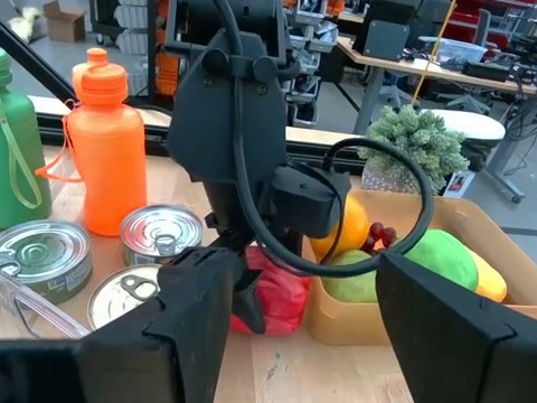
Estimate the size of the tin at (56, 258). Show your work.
Real span ≈ 8.9 cm
Edge pixels: (8, 229), (88, 278)
Span in pixels = √((88 − 8)² + (278 − 229)²) = 94 px
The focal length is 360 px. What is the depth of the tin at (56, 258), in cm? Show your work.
Distance = focal length × real span / span in pixels = 360 × 8.9 / 94 = 34.1 cm
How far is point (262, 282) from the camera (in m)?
0.307
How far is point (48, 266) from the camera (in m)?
0.319
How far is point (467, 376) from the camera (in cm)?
6.4
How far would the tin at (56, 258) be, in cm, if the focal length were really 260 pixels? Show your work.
Distance = focal length × real span / span in pixels = 260 × 8.9 / 94 = 24.6 cm
